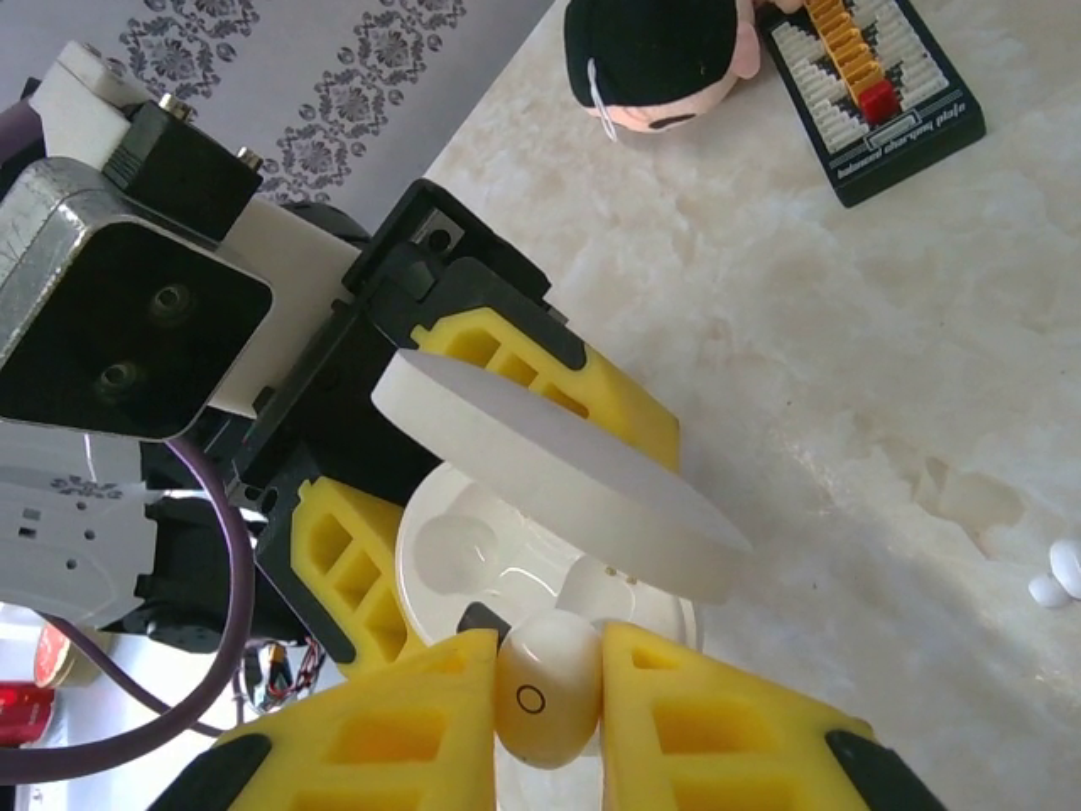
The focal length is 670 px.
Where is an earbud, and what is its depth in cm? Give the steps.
Pixel: (549, 658)
Opposite edges: (548, 612), (548, 767)
Size in pixels = 767 - 612 = 155 px
Real size ≈ 2.0 cm
Distance = focal length × real size / size in pixels = 670 × 2.0 / 155 = 8.6 cm
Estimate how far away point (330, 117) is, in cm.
60.2
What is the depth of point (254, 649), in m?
0.53
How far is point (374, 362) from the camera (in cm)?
16.2
